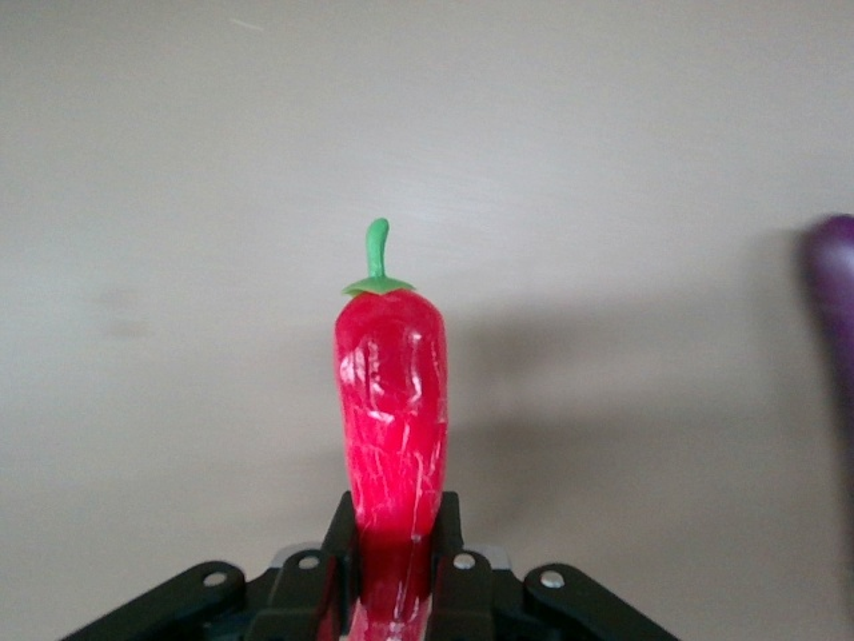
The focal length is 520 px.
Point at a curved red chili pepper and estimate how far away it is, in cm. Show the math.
Location: (390, 330)
Edge pixels: (344, 430), (446, 430)
Size in pixels = 446 − 344 = 102 px
Actual size ≈ 2.5 cm
Distance = focal length × actual size ÷ size in pixels = 520 × 2.5 ÷ 102 = 12.7 cm
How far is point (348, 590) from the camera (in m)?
0.129
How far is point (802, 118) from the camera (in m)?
0.243
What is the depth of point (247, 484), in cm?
29.1
